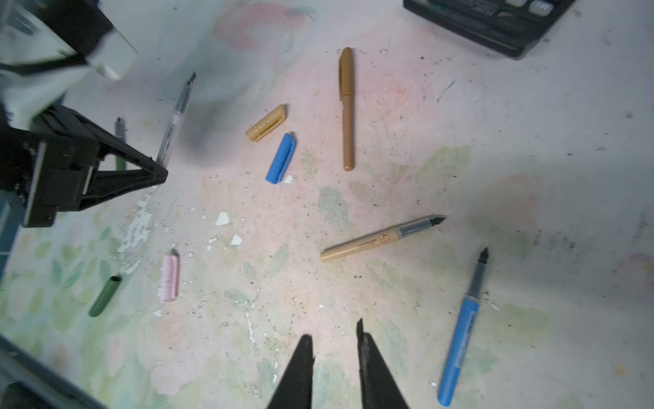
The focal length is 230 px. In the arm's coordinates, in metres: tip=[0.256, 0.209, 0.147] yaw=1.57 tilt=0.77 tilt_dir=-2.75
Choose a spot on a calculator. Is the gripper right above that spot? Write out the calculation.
Calculator: at (505, 24)
Going straight down, the gripper lands at: (380, 304)
Offset right in the picture: about 0.124 m
Offset up in the picture: about 0.224 m
Picture right, in the arm's axes = (cos(yaw), sin(yaw)) = (cos(1.57), sin(1.57)) = (0.001, 1.000)
Picture up, in the arm's axes = (-sin(yaw), cos(yaw)) = (-1.000, 0.001)
Move = offset right * picture right + offset up * picture up = 0.124 * (0.001, 1.000) + 0.224 * (-1.000, 0.001) = (-0.224, 0.124) m
Target = tip + move = (0.256, 0.209) + (-0.224, 0.124) = (0.032, 0.333) m
Length of the move = sqrt((-0.224)^2 + 0.124^2) = 0.256 m
Lined up (within 0.02 m)? 0.256 >= 0.02, so no
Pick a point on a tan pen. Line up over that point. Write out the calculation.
Tan pen: at (346, 63)
Going straight down, the gripper lands at: (380, 304)
Offset right in the picture: about -0.023 m
Offset up in the picture: about 0.246 m
Picture right, in the arm's axes = (cos(yaw), sin(yaw)) = (cos(1.57), sin(1.57)) = (0.001, 1.000)
Picture up, in the arm's axes = (-sin(yaw), cos(yaw)) = (-1.000, 0.001)
Move = offset right * picture right + offset up * picture up = -0.023 * (0.001, 1.000) + 0.246 * (-1.000, 0.001) = (-0.246, -0.023) m
Target = tip + move = (0.256, 0.209) + (-0.246, -0.023) = (0.010, 0.186) m
Length of the move = sqrt((-0.246)^2 + (-0.023)^2) = 0.247 m
Lined up before moving (within 0.02 m)? 0.247 >= 0.02, so no
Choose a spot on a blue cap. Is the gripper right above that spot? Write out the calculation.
Blue cap: at (287, 147)
Going straight down, the gripper lands at: (380, 304)
Offset right in the picture: about -0.097 m
Offset up in the picture: about 0.162 m
Picture right, in the arm's axes = (cos(yaw), sin(yaw)) = (cos(1.57), sin(1.57)) = (0.001, 1.000)
Picture up, in the arm's axes = (-sin(yaw), cos(yaw)) = (-1.000, 0.001)
Move = offset right * picture right + offset up * picture up = -0.097 * (0.001, 1.000) + 0.162 * (-1.000, 0.001) = (-0.162, -0.097) m
Target = tip + move = (0.256, 0.209) + (-0.162, -0.097) = (0.094, 0.112) m
Length of the move = sqrt((-0.162)^2 + (-0.097)^2) = 0.189 m
Lined up (within 0.02 m)? 0.189 >= 0.02, so no
